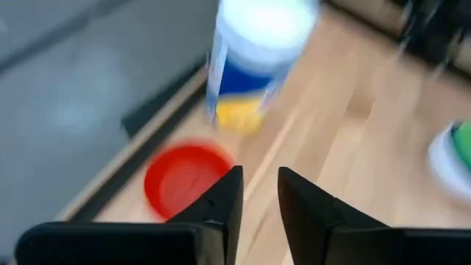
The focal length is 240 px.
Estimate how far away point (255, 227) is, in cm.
34.2
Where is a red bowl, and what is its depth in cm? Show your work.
Location: (184, 180)
Edge pixels: (146, 202), (216, 143)
Span in pixels = √((216 − 146)² + (202 − 143)²) = 92 px
Physical span ≈ 14.0 cm
Depth = focal length × physical span ÷ span in pixels = 240 × 14.0 ÷ 92 = 36.5 cm
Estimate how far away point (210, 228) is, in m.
0.042
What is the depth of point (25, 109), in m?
1.266
